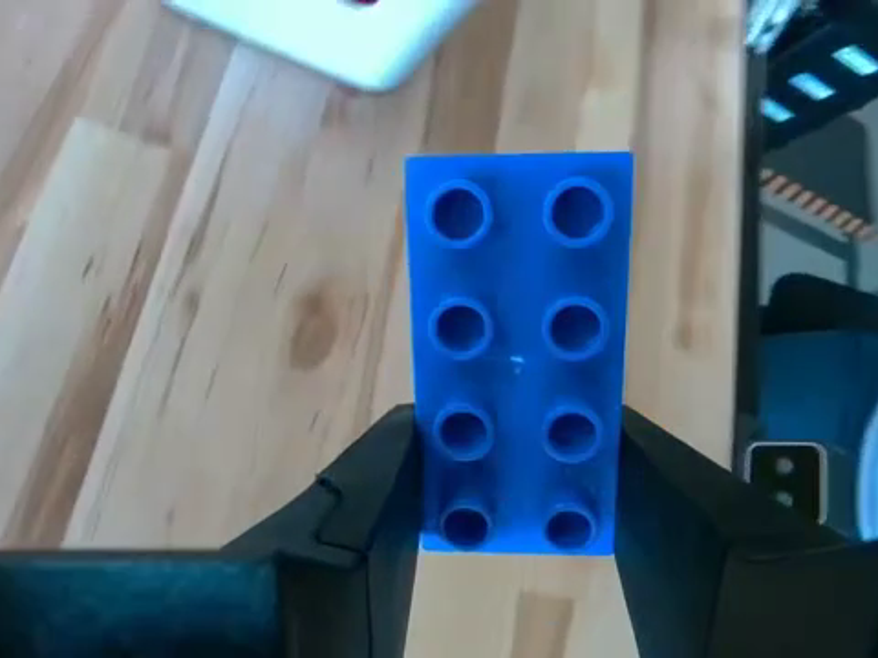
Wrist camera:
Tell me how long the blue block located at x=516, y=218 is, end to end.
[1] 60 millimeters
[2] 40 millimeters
1
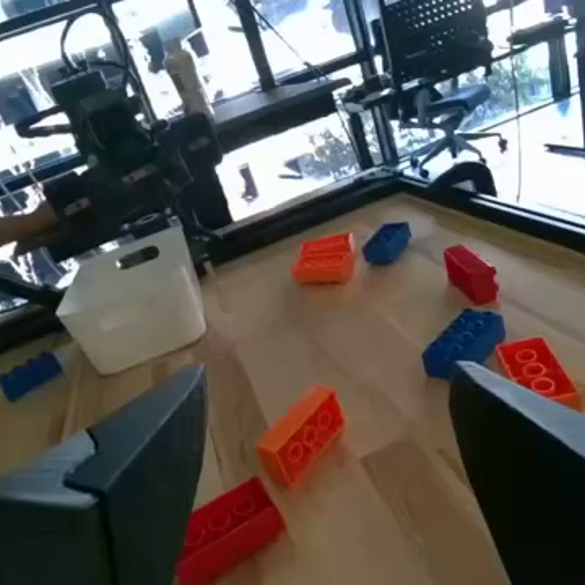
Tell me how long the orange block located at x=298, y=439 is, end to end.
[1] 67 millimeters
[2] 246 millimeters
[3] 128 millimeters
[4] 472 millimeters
1
